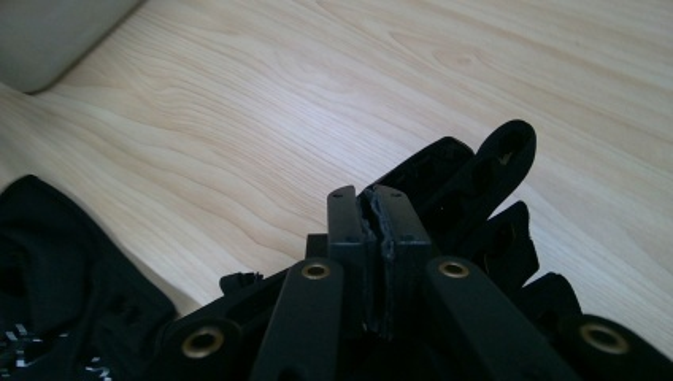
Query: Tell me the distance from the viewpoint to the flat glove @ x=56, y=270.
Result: 0.219 m.
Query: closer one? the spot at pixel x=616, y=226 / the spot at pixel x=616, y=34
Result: The spot at pixel x=616, y=226.
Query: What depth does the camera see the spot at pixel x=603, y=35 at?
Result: 0.248 m.
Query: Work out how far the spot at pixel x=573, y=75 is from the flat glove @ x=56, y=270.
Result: 0.370 m.
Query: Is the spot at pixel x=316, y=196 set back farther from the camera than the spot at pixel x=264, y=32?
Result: No.
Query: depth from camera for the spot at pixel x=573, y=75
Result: 0.239 m.
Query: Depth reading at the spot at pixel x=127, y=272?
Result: 0.216 m.
